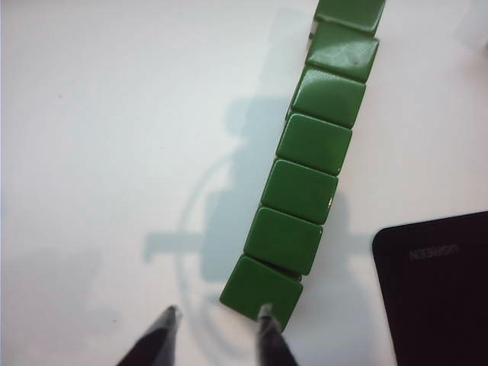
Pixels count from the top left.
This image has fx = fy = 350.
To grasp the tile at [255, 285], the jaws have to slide right.
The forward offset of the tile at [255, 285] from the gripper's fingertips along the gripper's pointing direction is 9.2cm.
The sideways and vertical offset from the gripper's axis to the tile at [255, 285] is 1.1cm to the right and 8.0cm down.
